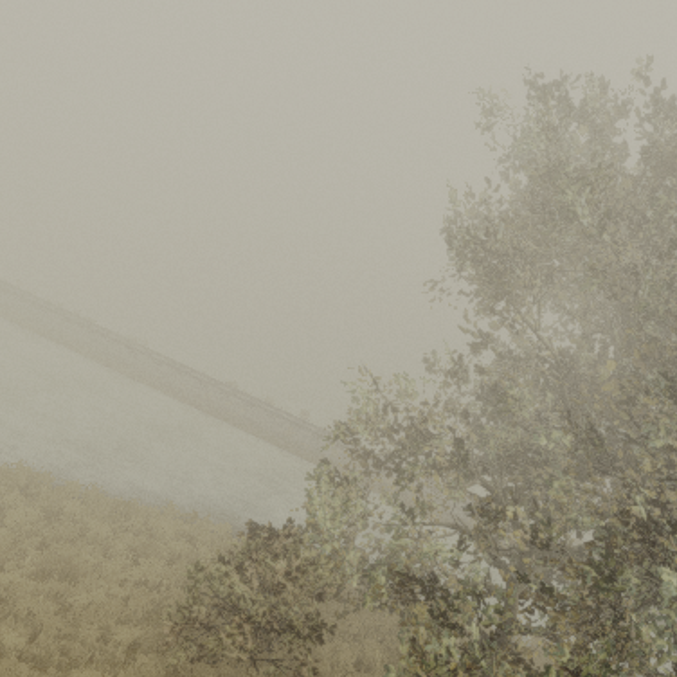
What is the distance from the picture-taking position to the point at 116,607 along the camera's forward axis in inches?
485

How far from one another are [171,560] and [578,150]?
14.0m

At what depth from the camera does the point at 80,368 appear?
1214 inches

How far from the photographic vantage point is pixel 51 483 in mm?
17616

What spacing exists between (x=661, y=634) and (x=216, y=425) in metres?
24.8

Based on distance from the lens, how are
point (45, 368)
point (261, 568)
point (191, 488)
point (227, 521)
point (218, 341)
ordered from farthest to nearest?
point (218, 341), point (45, 368), point (191, 488), point (227, 521), point (261, 568)

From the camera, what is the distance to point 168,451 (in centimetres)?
2408

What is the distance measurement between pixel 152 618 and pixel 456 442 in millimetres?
7671

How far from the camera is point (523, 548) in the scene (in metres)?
8.50

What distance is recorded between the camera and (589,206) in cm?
925

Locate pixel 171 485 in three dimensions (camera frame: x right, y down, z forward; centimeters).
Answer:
(-550, 503, 2083)

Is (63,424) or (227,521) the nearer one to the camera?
(227,521)

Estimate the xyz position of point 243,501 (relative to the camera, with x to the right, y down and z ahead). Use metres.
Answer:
(-3.28, 5.99, 21.94)

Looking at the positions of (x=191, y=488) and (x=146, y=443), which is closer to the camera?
(x=191, y=488)

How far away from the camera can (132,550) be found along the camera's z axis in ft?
50.8

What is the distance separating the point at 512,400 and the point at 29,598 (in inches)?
394

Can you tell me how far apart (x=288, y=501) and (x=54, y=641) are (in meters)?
13.0

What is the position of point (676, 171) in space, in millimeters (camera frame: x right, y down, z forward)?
(6246, -3074, 9812)

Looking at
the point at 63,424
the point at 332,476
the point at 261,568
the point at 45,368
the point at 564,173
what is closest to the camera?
the point at 564,173

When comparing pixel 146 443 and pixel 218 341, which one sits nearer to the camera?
pixel 146 443

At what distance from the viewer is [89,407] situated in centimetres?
2553
